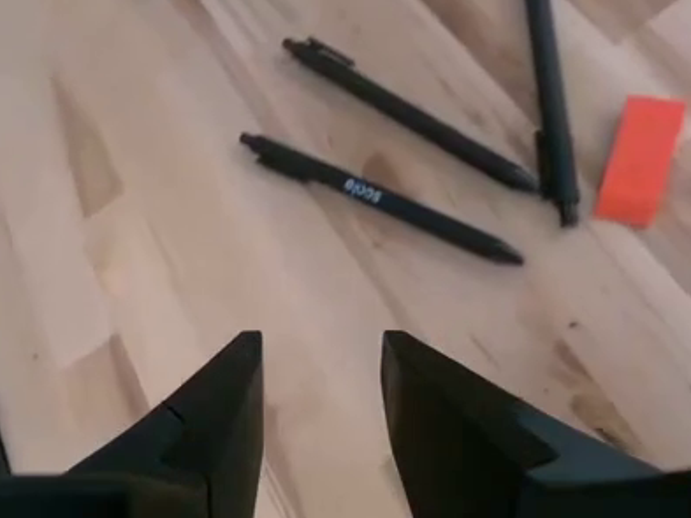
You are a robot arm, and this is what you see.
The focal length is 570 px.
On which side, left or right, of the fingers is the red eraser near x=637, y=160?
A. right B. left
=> A. right
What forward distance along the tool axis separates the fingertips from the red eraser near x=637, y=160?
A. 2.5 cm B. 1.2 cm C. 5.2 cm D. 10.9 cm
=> D. 10.9 cm
